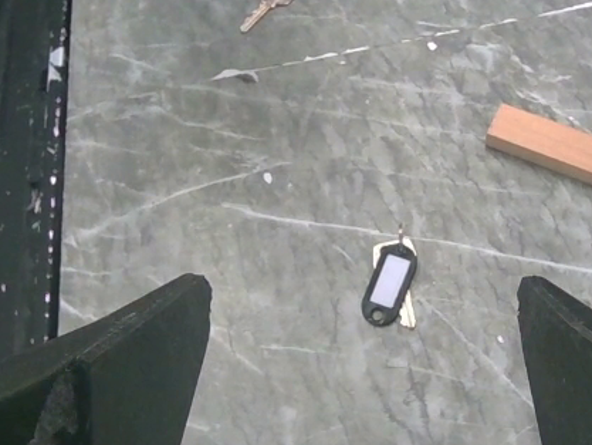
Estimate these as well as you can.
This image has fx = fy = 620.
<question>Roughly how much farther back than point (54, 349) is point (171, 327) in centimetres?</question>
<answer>Around 2.4cm deeper.</answer>
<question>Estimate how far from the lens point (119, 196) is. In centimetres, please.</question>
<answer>Roughly 41.2cm.</answer>
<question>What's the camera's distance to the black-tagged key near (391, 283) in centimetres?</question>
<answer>Estimated at 34.8cm.</answer>
